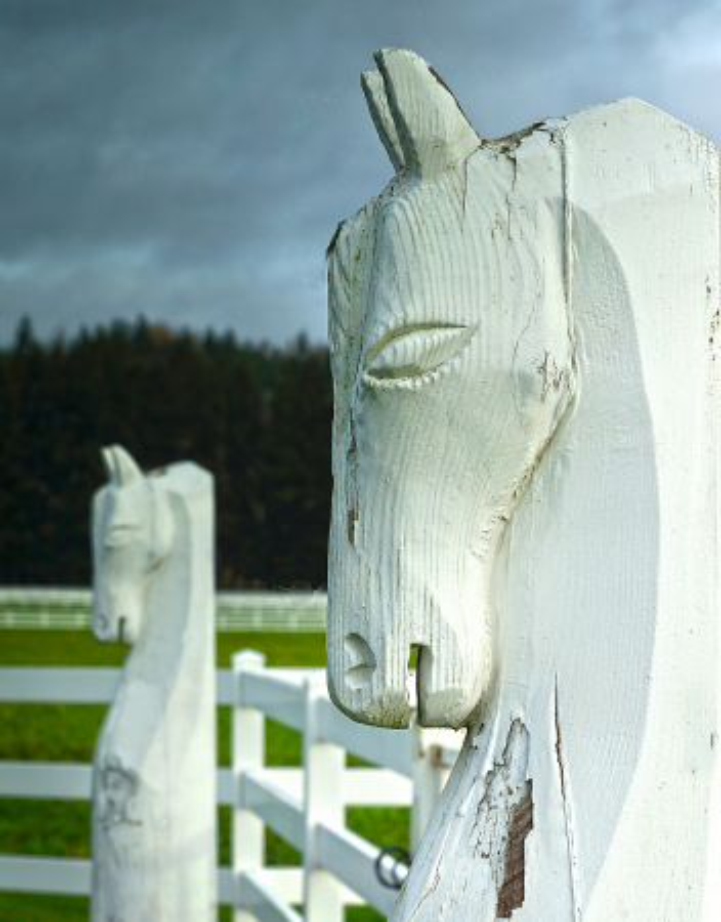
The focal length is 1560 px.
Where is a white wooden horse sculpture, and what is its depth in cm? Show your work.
Location: (154, 695)
Endpoints: (154, 474), (154, 920)
Apparent size = 920 - 474 = 446 px
Actual size: about 117.0 cm
Distance from the camera = focal length * actual size / apparent size = 1560 * 117.0 / 446 = 409.2 cm
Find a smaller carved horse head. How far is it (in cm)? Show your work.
Location: (125, 546)
Endpoints: (117, 642), (132, 457)
Apparent size = sqrt((132 - 117)^2 + (642 - 457)^2) = 186 px
Actual size: about 49.4 cm
Distance from the camera = focal length * actual size / apparent size = 1560 * 49.4 / 186 = 414.3 cm
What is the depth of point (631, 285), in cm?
188.0
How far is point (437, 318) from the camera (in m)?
1.893
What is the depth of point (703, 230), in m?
1.895
